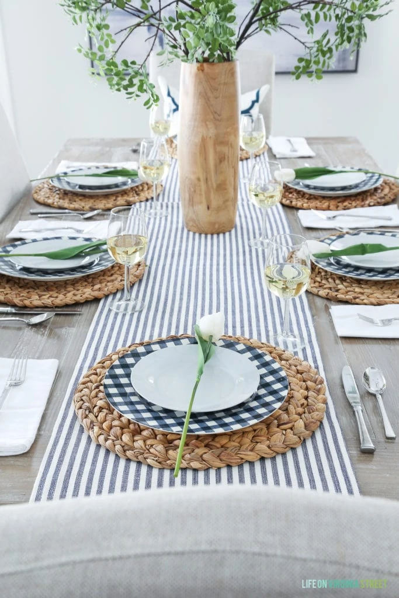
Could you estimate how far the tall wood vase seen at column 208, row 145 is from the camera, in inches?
93.0
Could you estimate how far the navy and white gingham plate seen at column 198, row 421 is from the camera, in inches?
61.7
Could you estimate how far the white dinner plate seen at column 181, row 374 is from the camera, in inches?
65.5
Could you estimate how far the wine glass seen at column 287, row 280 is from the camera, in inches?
73.0
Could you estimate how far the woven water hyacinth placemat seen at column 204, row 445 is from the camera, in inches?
60.5
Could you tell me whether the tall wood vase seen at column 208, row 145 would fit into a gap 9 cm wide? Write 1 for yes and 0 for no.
0
